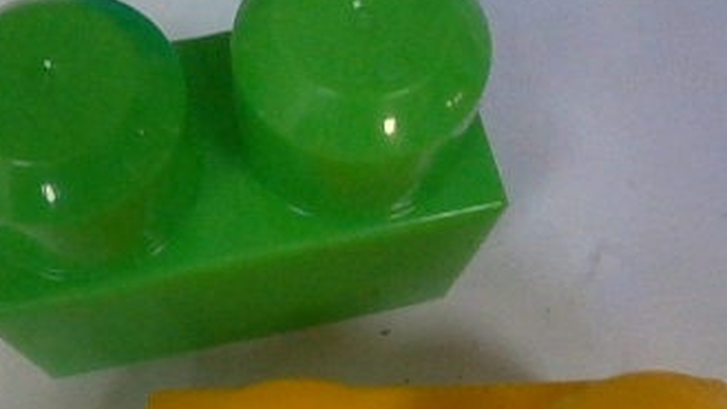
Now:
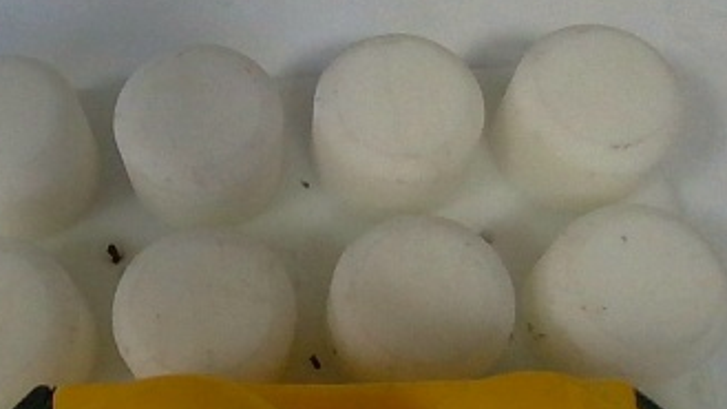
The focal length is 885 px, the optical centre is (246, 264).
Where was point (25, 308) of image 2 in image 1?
out of view
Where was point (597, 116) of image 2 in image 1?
out of view
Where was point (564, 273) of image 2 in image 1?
out of view
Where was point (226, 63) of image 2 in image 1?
out of view
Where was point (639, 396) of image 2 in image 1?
on the gripper
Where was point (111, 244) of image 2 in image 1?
out of view
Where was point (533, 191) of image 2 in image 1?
out of view
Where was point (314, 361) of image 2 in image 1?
out of view
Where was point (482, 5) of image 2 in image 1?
out of view
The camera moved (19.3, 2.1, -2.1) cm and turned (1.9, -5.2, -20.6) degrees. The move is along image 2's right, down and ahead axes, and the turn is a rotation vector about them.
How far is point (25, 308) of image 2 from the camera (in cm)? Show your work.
Match in image 1: out of view, so can't triangulate
Depth by eye ≈ 12.9 cm
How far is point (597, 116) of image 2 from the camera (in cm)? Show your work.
Match in image 1: out of view, so can't triangulate
Depth by eye ≈ 14.5 cm
